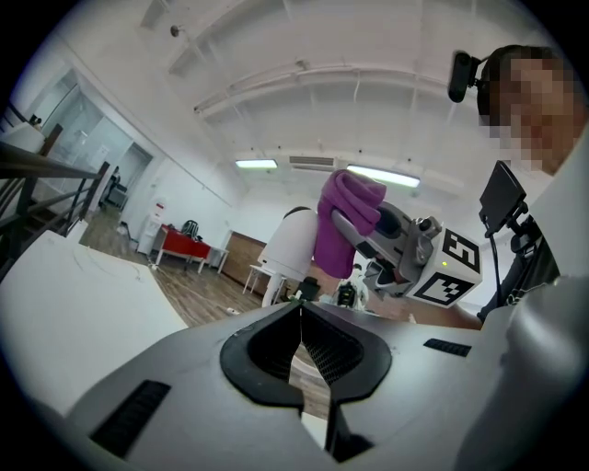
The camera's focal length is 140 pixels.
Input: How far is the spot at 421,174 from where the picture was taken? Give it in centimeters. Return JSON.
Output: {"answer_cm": 205.3}
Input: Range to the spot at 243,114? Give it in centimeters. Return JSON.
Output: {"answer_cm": 238.1}
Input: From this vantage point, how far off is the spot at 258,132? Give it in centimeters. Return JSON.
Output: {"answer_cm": 276.0}
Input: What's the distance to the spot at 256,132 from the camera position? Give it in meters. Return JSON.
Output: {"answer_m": 2.756}
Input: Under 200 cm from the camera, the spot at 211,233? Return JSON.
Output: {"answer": false}
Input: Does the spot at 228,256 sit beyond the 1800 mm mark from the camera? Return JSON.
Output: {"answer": true}
